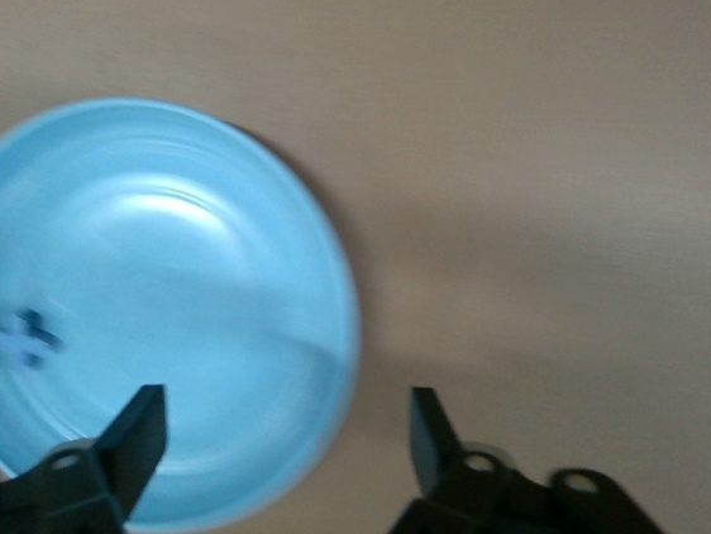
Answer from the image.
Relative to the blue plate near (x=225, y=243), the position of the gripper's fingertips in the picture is lower.
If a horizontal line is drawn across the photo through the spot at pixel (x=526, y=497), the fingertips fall above it.
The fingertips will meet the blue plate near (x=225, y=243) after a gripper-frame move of 1.3 in to the left, 2.1 in up and 2.6 in forward.
